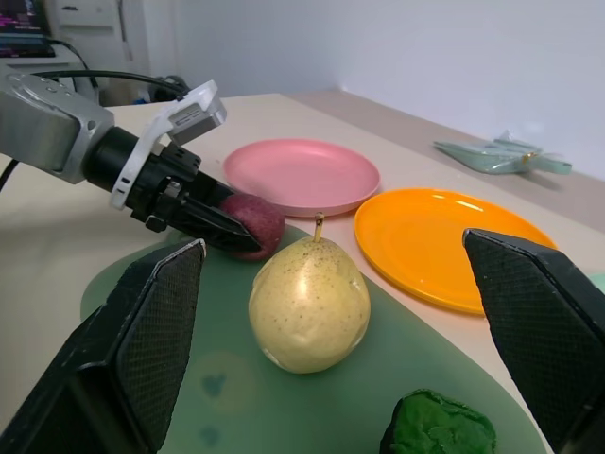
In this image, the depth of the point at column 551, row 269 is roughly 3 in.
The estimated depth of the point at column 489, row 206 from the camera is 16 in.
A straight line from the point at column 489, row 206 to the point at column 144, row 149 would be 14 in long.
